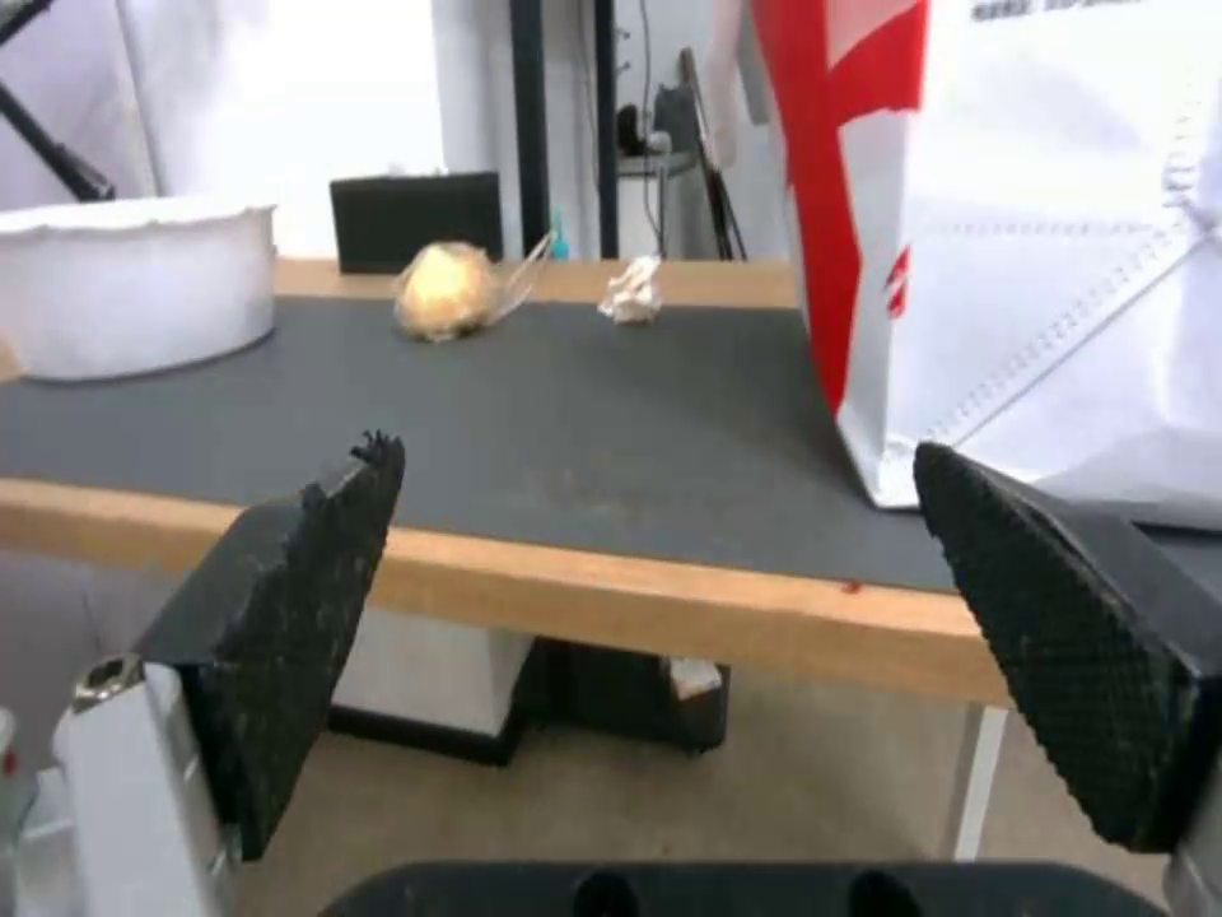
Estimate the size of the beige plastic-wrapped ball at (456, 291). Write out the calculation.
Physical size ≈ 9.0 cm
Endpoints: (396, 291), (499, 291)
Apparent size = 499 - 396 = 103 px
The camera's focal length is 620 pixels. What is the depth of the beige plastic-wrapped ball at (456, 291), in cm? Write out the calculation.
Depth = focal length * physical size / apparent size = 620 * 9.0 / 103 = 54.2 cm
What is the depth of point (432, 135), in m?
0.93
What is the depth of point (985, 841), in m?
1.04
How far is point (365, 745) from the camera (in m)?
1.28
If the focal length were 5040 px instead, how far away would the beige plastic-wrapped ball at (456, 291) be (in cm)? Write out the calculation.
Depth = focal length * physical size / apparent size = 5040 * 9.0 / 103 = 440.4 cm
